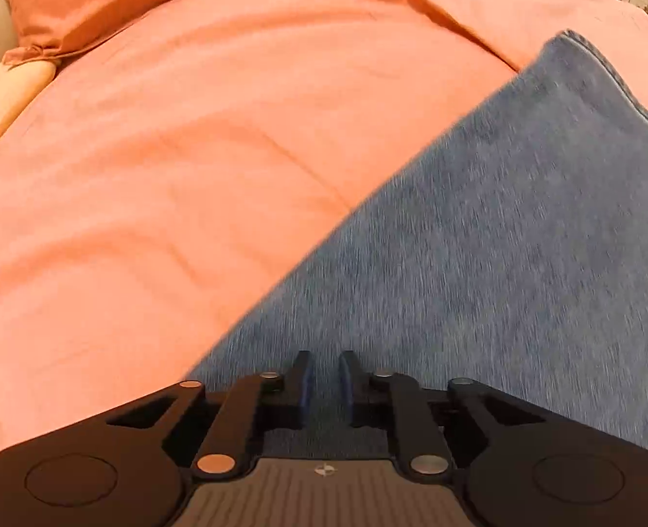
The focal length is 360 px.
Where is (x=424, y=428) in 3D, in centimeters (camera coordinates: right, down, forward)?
(2.2, 3.6, 7.1)

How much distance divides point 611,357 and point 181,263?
8.50 inches

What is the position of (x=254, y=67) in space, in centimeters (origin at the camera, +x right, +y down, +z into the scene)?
(-5.6, -15.8, 25.9)

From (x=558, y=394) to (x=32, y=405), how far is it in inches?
10.82

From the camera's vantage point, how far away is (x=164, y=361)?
0.155 meters

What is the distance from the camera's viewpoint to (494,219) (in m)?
0.162

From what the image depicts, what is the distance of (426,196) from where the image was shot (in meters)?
0.169

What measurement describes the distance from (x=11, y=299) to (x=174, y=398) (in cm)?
21.8

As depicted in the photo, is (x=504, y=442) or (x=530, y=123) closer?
(x=504, y=442)

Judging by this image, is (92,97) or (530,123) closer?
(530,123)

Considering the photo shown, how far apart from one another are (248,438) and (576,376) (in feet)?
0.442

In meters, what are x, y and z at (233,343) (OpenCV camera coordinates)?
(-0.036, 0.031, 0.138)

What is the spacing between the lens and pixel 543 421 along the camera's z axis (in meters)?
0.066

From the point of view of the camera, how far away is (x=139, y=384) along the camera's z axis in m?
0.151

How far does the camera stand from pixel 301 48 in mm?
264

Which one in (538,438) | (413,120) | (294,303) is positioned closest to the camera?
(538,438)

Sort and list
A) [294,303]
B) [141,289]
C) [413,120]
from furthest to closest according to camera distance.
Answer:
1. [413,120]
2. [141,289]
3. [294,303]

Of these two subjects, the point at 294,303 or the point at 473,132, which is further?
the point at 473,132

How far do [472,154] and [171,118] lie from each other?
0.212 metres

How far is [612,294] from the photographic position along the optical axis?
13.4 centimetres

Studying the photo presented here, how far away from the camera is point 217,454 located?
0.202ft

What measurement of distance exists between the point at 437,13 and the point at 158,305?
34.1 centimetres

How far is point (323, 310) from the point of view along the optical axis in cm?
14.3
